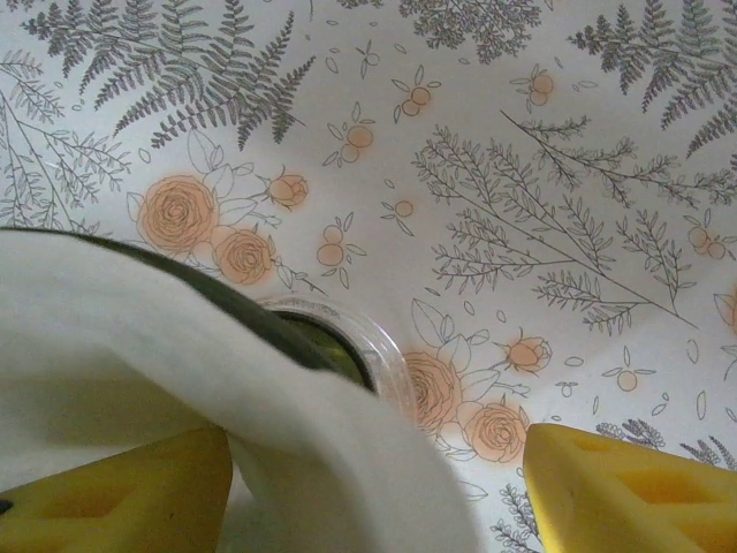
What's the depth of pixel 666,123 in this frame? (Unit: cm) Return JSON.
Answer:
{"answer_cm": 22.0}
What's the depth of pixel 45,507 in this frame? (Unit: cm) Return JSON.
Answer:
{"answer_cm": 6.3}
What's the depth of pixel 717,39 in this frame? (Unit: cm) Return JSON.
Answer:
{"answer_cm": 22.3}
